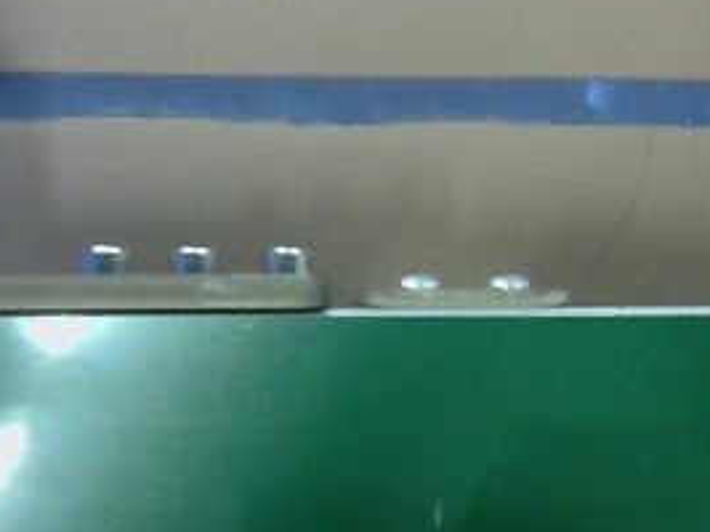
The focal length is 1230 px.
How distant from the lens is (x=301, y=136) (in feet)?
0.870

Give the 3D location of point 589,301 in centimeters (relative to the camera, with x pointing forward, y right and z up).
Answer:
(26.3, 5.0, -0.8)

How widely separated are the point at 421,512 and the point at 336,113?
105 mm

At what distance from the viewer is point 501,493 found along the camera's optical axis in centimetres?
18.9

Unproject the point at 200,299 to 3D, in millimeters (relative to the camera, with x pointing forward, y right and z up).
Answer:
(190, -23, -5)

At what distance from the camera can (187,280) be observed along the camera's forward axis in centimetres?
19.1

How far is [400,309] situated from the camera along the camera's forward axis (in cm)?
19.1

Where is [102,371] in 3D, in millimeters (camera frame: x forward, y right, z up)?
(190, -38, -16)

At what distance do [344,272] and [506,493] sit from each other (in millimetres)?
86

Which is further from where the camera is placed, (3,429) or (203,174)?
(203,174)

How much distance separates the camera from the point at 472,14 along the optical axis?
0.266m

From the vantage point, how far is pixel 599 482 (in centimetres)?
18.9

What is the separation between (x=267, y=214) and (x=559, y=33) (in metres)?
0.073

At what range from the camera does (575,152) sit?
0.264 metres

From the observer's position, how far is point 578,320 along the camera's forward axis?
18.9 centimetres

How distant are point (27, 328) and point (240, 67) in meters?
0.094

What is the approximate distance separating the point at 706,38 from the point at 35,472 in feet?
0.542

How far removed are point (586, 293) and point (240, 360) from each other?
100mm

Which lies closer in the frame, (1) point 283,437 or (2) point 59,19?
(1) point 283,437

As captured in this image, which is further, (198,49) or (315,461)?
(198,49)

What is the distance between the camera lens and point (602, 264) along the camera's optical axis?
10.36 inches
